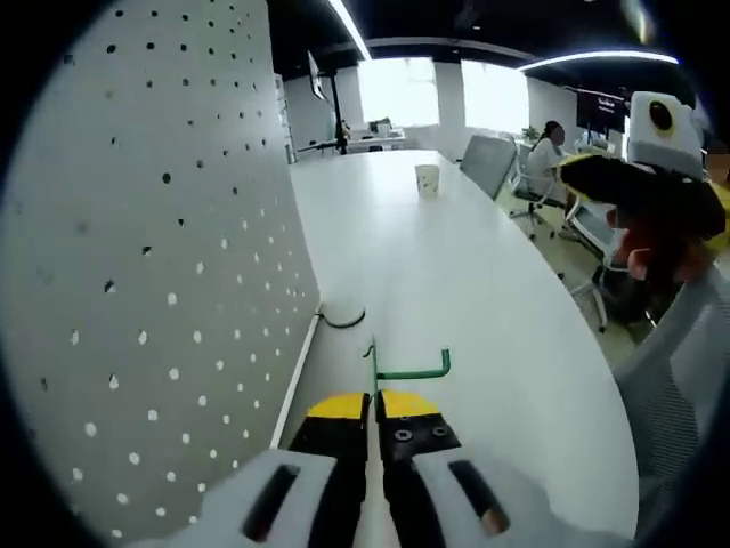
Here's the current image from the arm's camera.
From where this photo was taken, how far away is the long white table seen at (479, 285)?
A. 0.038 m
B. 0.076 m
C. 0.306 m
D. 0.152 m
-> C
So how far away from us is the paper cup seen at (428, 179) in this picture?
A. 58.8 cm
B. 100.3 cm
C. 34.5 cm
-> A
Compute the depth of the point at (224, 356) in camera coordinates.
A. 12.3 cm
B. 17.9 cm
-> A
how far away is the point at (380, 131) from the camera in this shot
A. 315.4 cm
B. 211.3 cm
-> A
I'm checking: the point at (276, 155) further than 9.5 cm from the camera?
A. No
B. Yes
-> B
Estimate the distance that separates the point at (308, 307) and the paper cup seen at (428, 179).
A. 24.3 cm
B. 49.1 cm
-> B
